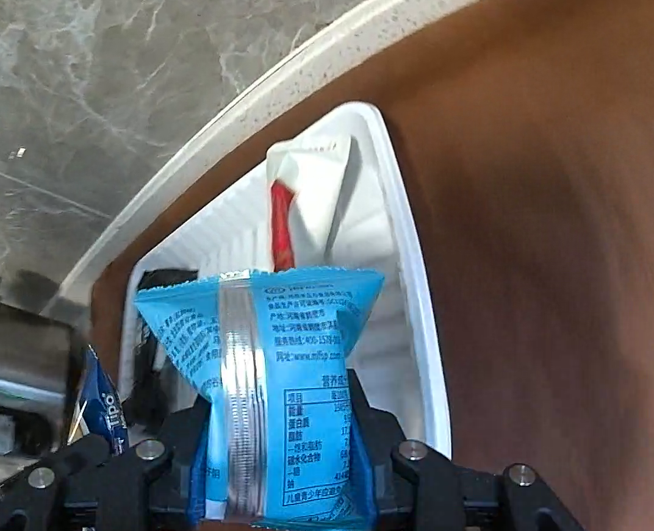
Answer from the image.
Prompt: What is the Euclidean distance between the surface at [296, 197] and the surface at [382, 140] in mm? No need to be exact. Tell me briefly.
Response: Roughly 55 mm in a straight line.

Prompt: Tell me by how much the surface at [121, 303] is farther from the camera than the surface at [494, 81]. In mm, please. No need to be exact. Tell me briefly.
Response: Approximately 183 mm.

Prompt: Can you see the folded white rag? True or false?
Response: False.

Prompt: At which pixel can you see the light blue snack packet, and how far away, in mm? If it isn't there, say "n/a".
Response: [272, 375], 82 mm

